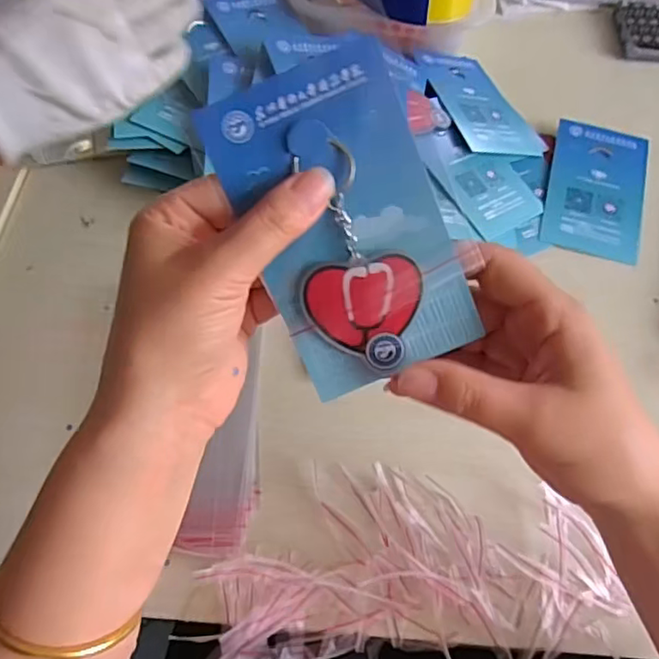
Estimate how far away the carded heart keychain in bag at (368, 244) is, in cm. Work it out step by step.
Edge pixels: (281, 74), (410, 364)
Physical span ≈ 13.4 cm
Apparent span = √((410 − 281)² + (364 − 74)²) = 317 px
Focal length ≈ 600 px
Distance = focal length × physical span / apparent span = 600 × 13.4 / 317 = 25.4 cm
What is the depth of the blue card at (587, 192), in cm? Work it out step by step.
Edge pixels: (607, 128), (586, 254)
Physical span ≈ 10.8 cm
Apparent span = √((607 − 586)² + (254 − 128)²) = 128 px
Distance = focal length × physical span / apparent span = 600 × 10.8 / 128 = 50.6 cm
